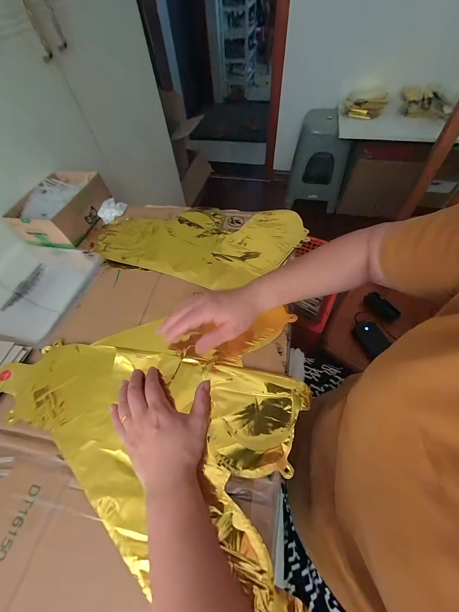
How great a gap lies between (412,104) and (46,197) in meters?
2.004

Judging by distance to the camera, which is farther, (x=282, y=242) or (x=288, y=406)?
(x=282, y=242)

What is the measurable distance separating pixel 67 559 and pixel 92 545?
1.03 inches

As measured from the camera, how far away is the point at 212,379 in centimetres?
32.4

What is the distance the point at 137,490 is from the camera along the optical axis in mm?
265

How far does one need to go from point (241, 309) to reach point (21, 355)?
1.182 ft

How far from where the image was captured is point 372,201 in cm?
170.7

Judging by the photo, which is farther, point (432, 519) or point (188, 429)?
point (188, 429)

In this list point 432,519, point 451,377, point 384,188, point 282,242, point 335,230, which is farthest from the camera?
point 335,230

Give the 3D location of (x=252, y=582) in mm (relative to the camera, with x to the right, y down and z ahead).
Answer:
(23, 269, 218)

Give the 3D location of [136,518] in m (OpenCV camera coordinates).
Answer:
(-0.103, 0.235, 0.248)

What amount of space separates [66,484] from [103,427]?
6.5 centimetres

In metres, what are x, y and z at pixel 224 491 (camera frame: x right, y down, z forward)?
(-0.006, 0.216, 0.262)

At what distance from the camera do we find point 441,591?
12.3 cm

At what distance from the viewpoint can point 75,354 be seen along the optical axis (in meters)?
0.357

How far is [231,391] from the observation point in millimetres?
315

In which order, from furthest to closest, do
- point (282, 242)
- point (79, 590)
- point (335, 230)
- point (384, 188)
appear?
point (335, 230)
point (384, 188)
point (282, 242)
point (79, 590)

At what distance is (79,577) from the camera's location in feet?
0.743

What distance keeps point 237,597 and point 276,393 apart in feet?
0.615

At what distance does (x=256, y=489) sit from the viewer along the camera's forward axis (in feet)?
0.865

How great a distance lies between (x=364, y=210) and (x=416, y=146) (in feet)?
1.797

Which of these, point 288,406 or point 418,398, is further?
point 288,406

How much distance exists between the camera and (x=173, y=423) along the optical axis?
264 mm
